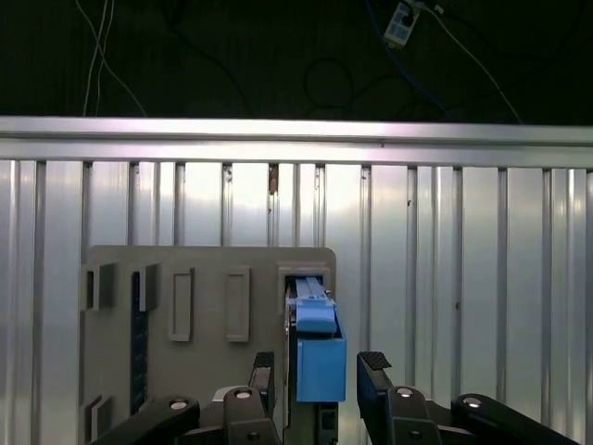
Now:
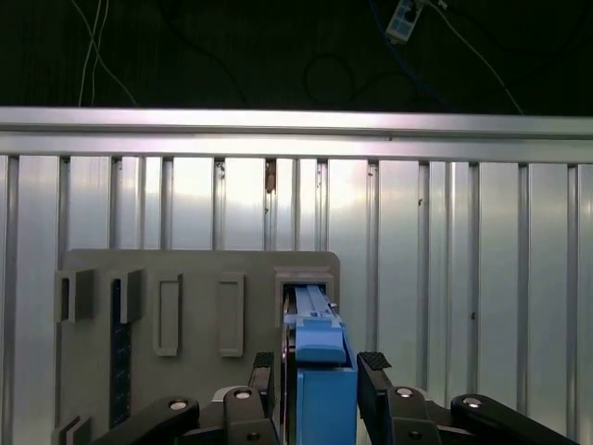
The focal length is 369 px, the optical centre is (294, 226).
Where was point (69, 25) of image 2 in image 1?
[76, 29]
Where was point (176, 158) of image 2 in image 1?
[188, 163]
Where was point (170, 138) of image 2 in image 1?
[182, 145]
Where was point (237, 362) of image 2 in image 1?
[243, 348]
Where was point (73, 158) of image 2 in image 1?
[95, 163]
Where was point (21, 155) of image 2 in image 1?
[48, 160]
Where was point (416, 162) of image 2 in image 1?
[405, 167]
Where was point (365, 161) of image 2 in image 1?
[359, 166]
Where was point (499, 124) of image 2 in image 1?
[481, 132]
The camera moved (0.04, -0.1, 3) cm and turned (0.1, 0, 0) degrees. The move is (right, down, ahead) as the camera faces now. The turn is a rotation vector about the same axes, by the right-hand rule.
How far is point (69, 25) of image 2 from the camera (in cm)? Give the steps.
In image 1: (76, 29)
Lens distortion: small
With the camera's turn undone = (76, 29) rotated by (-0.1, 0, 0) degrees = (76, 30)
Shift in x = 76 - 69 = 7 px, too small to triangulate
Estimated depth ≈ 111.1 cm
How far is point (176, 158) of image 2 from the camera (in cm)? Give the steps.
In image 1: (188, 163)
Lens distortion: small
With the camera's turn undone = (188, 163) rotated by (-0.1, 0, 0) degrees = (188, 164)
Shift in x = 188 - 176 = 12 px
Pixels from centre = 188 - 294 = -106 px
Depth = (focal length × move right - pixels from centre × move ahead) / shift = (369 × 0.04 - (-106) × 3) / 12 = (14.76 - (-318)) / 12 = 332.76 / 12 = 27.7 cm
